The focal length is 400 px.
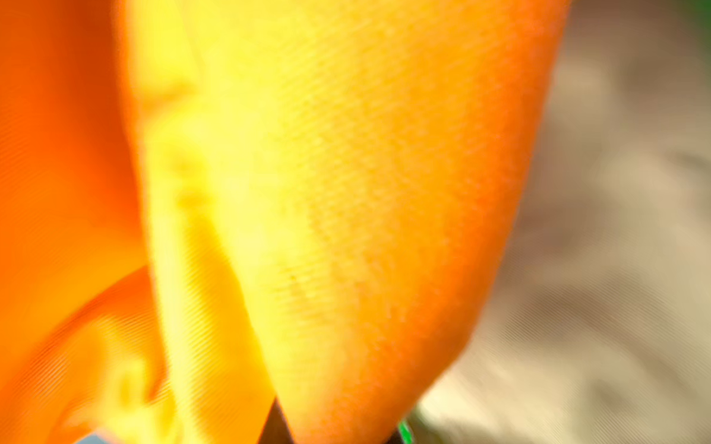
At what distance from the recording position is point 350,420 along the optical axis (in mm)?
70

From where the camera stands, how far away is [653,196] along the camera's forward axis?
5.54 inches

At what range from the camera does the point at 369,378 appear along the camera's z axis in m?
0.07

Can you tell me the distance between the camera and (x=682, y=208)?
139mm

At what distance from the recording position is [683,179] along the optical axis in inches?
5.40

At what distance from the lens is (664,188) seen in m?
0.14

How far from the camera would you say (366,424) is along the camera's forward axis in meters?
0.07

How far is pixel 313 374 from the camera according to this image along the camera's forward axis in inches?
2.71

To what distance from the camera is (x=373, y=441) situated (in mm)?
77
